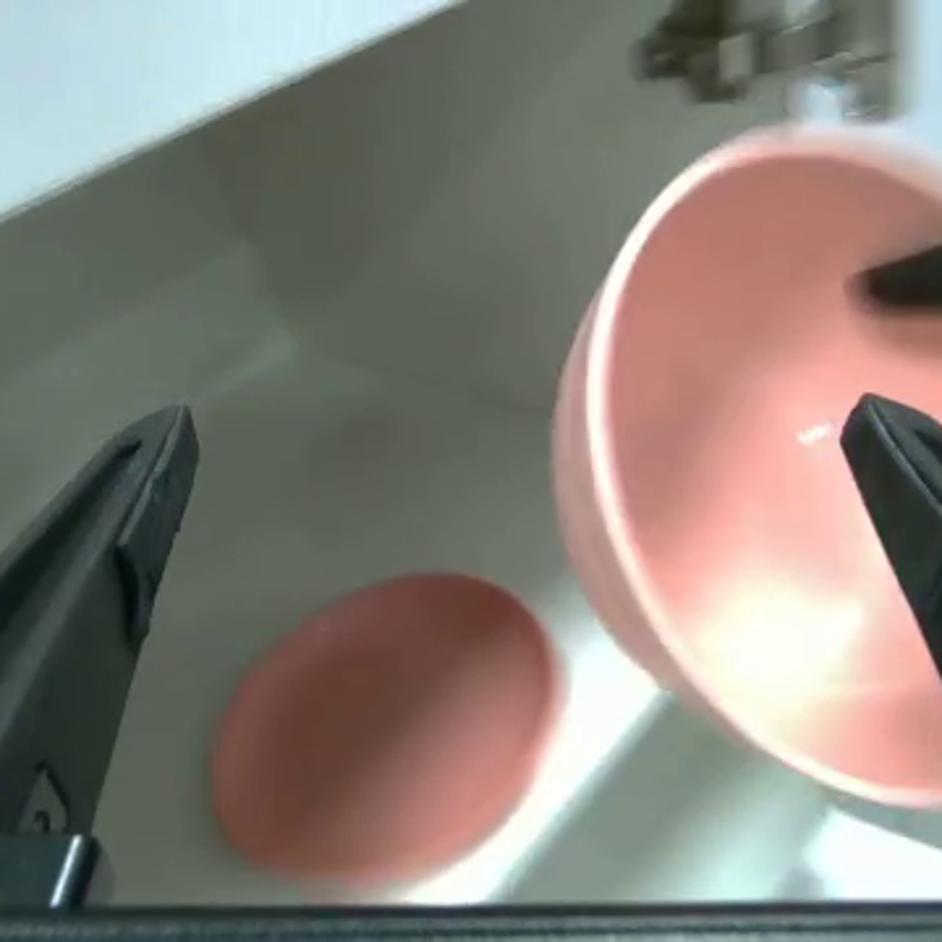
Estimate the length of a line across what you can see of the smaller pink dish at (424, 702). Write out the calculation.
Actual size ≈ 17.2 cm
Endpoints: (249, 856), (527, 613)
Size in the image = √((527 - 249)² + (856 - 613)²) = 369 px
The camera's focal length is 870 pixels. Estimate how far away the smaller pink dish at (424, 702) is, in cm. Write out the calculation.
Depth = focal length × actual size / size in the image = 870 × 17.2 / 369 = 40.6 cm
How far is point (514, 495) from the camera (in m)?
0.525
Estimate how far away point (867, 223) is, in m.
0.203
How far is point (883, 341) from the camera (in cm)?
21.7
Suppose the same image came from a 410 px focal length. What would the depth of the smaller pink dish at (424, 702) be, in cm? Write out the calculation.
Depth = focal length × actual size / size in the image = 410 × 17.2 / 369 = 19.1 cm
